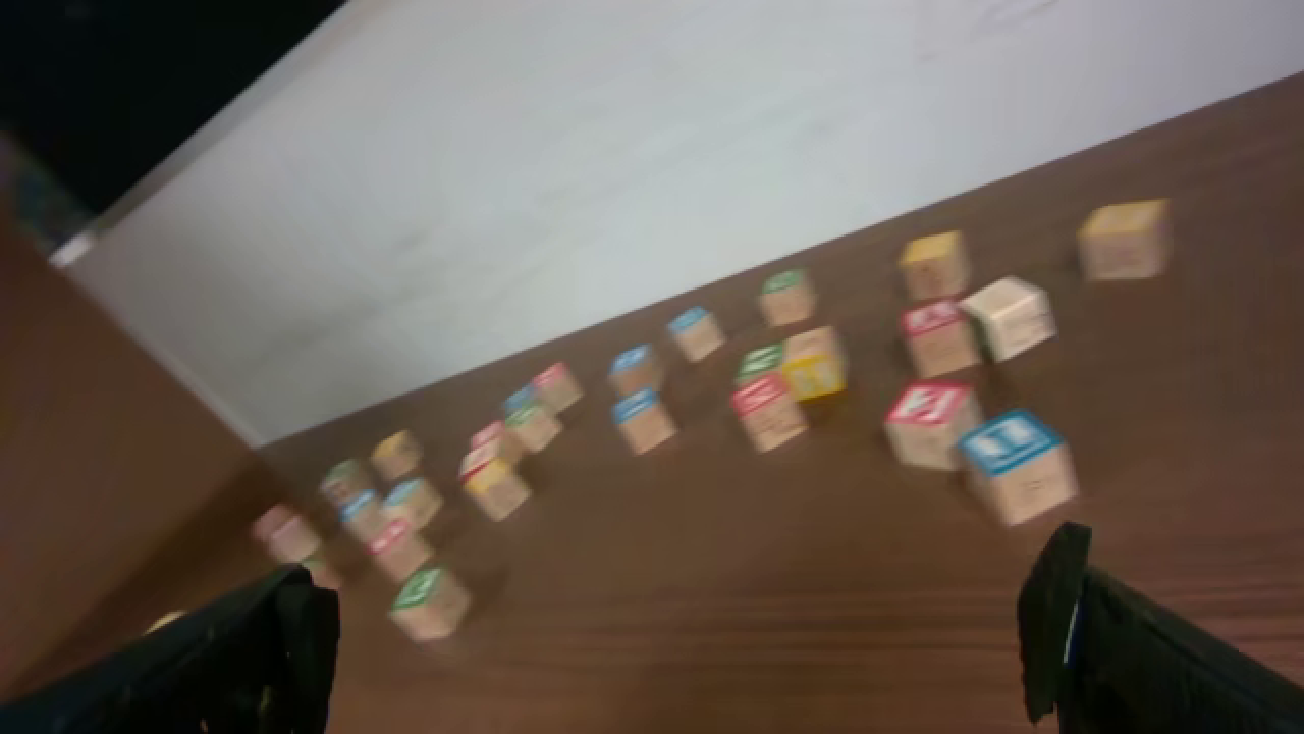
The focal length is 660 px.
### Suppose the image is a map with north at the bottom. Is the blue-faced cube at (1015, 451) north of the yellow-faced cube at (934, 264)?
yes

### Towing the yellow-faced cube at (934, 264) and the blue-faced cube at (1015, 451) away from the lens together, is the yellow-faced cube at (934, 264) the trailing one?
no

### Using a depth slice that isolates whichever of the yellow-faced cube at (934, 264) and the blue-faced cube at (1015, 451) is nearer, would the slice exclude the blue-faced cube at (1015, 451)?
no

